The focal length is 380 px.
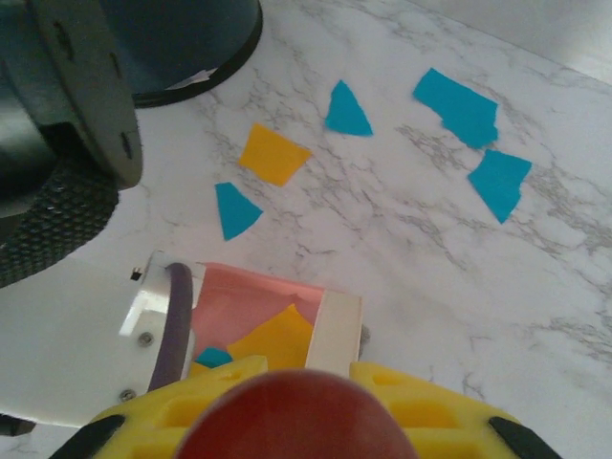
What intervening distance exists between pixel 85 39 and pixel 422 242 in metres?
0.26

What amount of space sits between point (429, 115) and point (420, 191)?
0.09 metres

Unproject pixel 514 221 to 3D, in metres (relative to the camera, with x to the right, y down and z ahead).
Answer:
(0.170, -0.009, 0.304)

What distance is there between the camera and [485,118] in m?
0.35

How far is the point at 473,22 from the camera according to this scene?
1.305ft

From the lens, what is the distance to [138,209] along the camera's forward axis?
0.31 m

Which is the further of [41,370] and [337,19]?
[337,19]

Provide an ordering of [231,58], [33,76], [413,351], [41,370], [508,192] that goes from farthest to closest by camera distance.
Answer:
1. [231,58]
2. [508,192]
3. [413,351]
4. [41,370]
5. [33,76]

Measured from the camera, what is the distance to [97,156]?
6.7 cm

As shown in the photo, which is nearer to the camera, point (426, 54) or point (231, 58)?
point (231, 58)

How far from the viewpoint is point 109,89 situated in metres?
0.08

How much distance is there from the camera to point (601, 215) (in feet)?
1.01

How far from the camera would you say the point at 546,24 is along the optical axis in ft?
1.18

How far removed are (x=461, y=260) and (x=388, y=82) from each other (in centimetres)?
19.0

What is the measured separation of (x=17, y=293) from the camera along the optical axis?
12.4cm

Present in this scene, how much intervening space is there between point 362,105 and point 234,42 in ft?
0.45

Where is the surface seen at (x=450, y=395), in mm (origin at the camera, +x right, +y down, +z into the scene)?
(28, 31, 72)

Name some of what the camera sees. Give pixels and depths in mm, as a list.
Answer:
- loose paper scraps (273, 153): 331 mm
